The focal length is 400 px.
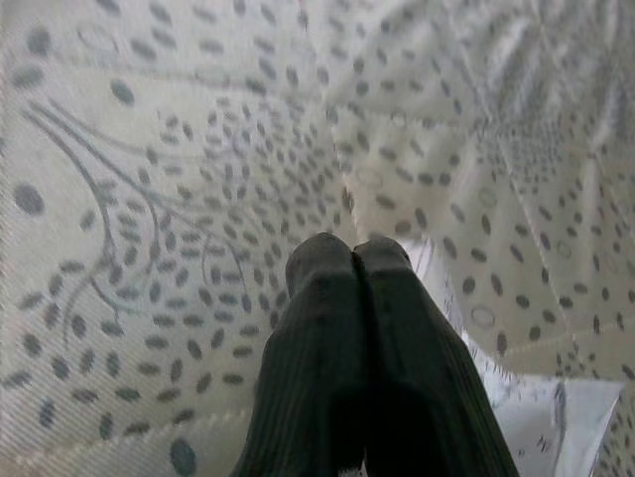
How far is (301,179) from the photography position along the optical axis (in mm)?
132

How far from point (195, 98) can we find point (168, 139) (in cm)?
1.8

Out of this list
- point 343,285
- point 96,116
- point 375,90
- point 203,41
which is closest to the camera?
point 343,285

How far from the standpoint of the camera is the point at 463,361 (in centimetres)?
6.7

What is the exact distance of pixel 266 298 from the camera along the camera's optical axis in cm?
11.2

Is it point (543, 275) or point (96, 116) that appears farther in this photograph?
point (543, 275)

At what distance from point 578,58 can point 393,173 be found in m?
0.226

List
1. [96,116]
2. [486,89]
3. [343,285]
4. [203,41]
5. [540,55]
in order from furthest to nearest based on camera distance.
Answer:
[540,55] → [486,89] → [203,41] → [96,116] → [343,285]

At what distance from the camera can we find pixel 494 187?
181 millimetres

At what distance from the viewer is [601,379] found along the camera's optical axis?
0.551 ft

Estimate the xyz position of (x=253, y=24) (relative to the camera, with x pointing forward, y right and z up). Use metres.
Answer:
(0.147, -0.024, 0.077)

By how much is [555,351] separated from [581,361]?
0.055ft

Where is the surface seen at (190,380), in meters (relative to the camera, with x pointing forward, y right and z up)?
(0.097, -0.030, -0.035)

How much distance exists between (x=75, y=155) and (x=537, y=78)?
9.80 inches

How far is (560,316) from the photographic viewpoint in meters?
0.170

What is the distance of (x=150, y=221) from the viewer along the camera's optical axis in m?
0.105

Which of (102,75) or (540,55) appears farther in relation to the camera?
(540,55)

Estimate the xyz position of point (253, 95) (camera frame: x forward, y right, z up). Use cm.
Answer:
(13.5, -2.2, 4.7)

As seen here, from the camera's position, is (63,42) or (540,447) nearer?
(63,42)

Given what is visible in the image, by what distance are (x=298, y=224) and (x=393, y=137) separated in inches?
2.42

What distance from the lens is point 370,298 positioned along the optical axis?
0.249 feet

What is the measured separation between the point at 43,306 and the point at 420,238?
0.380 ft

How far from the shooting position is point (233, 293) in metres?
0.109
